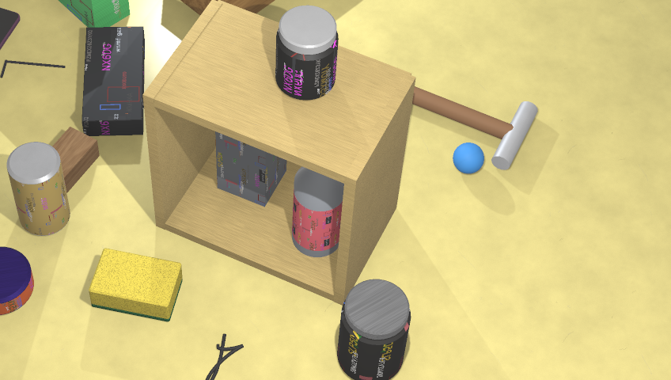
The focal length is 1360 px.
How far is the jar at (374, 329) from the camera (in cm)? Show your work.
Physical span ≈ 8.1 cm
Edges: (339, 326), (408, 333)
Span in pixels = √((408 − 339)² + (333 − 326)²) = 69 px
Distance from the camera = focal length × physical span ÷ span in pixels = 1360 × 8.1 ÷ 69 = 159.7 cm
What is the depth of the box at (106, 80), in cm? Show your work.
Physical span ≈ 8.2 cm
Edges: (84, 80), (143, 81)
Span in pixels = √((143 − 84)² + (81 − 80)²) = 59 px
Distance from the camera = focal length × physical span ÷ span in pixels = 1360 × 8.2 ÷ 59 = 189.0 cm
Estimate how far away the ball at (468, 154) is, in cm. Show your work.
Physical span ≈ 4.2 cm
Edges: (468, 142), (468, 173)
Span in pixels = 173 − 142 = 31 px
Distance from the camera = focal length × physical span ÷ span in pixels = 1360 × 4.2 ÷ 31 = 184.3 cm
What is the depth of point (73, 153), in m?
1.815
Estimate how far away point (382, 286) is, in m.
1.612
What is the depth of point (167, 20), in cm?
201.0
